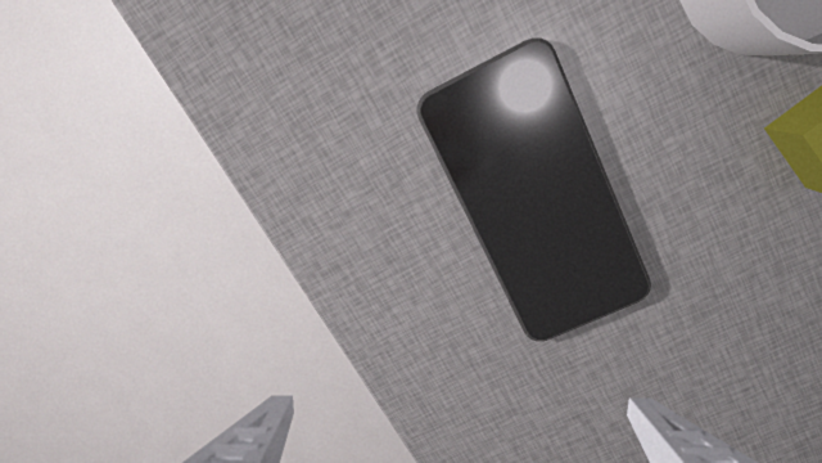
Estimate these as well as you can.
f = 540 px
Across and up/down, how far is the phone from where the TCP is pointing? 49 mm to the right and 14 mm up
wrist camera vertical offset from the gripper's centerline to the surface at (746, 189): 13 mm up
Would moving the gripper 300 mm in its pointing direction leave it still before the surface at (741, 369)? no
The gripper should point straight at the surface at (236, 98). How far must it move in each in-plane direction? 100 mm to the left and 57 mm up
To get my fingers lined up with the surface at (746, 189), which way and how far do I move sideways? 157 mm to the right
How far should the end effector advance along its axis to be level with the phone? 159 mm
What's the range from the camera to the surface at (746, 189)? 271 mm
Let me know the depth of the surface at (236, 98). 269 mm
